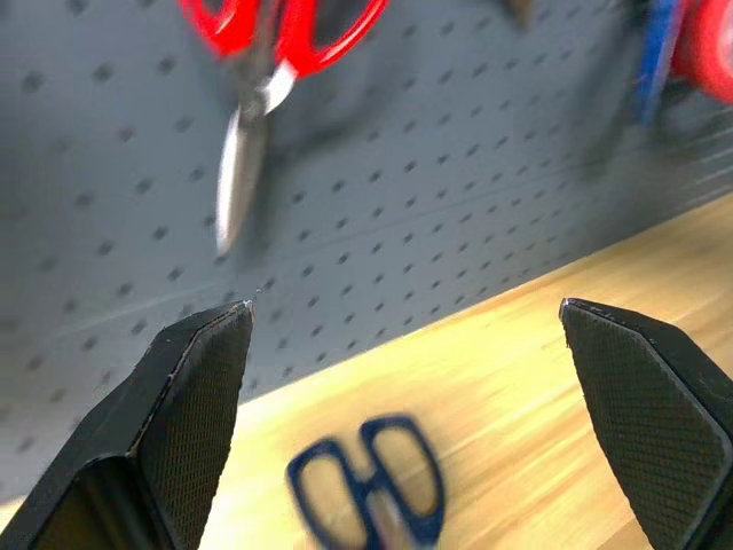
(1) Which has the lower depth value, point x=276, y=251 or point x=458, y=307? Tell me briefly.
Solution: Point x=276, y=251 is nearer.
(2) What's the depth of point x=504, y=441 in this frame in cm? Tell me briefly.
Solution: Maybe 27.2 cm.
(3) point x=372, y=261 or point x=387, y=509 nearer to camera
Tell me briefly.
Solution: Point x=387, y=509, by the look of it.
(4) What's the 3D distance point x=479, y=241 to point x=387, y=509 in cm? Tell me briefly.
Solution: Estimated: 19.7 cm.
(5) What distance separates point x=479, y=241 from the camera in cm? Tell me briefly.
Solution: I'd say 34.2 cm.
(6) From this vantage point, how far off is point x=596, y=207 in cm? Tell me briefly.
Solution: Point x=596, y=207 sits about 39.5 cm away.
